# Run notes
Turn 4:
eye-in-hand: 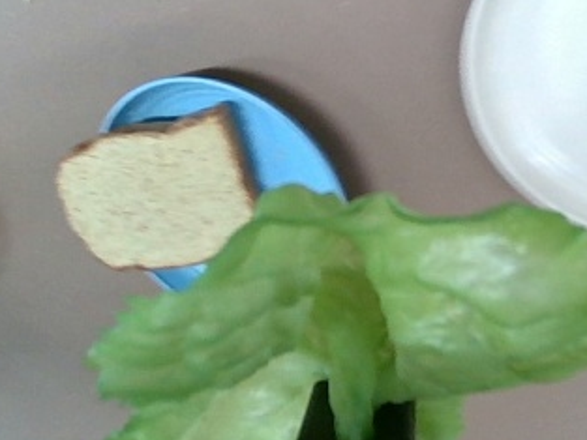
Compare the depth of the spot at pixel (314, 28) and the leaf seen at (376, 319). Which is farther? spot at pixel (314, 28)
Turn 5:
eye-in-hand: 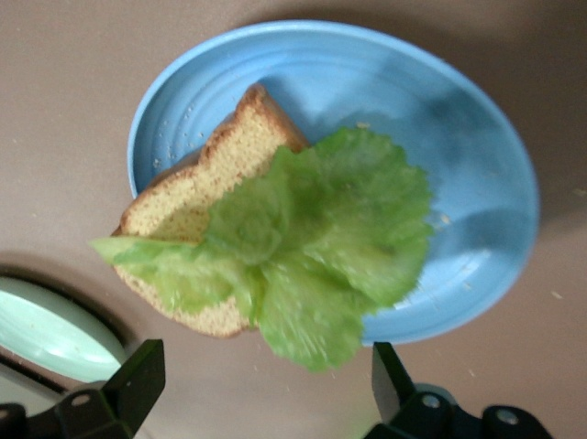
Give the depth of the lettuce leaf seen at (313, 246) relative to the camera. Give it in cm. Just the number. 16.7
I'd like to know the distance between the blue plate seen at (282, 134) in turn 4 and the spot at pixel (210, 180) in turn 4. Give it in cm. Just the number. 6.1
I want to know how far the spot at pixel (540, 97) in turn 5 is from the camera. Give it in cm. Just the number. 13.6
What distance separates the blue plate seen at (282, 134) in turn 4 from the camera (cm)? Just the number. 48.6
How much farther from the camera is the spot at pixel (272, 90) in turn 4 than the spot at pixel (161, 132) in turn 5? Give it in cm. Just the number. 31.5
